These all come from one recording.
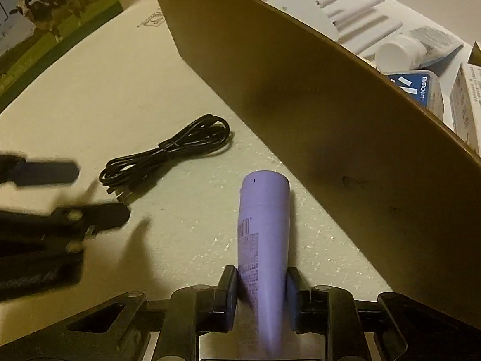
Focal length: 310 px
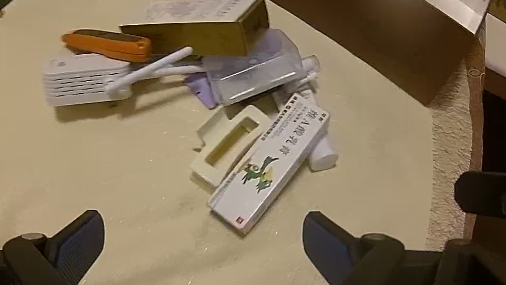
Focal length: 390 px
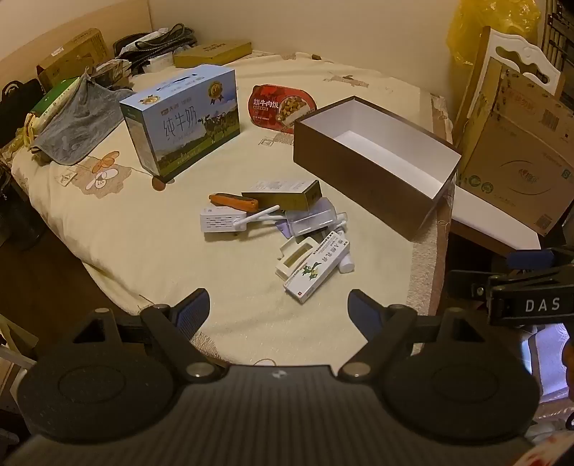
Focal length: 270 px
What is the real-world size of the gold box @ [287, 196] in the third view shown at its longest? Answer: About 0.141 meters.
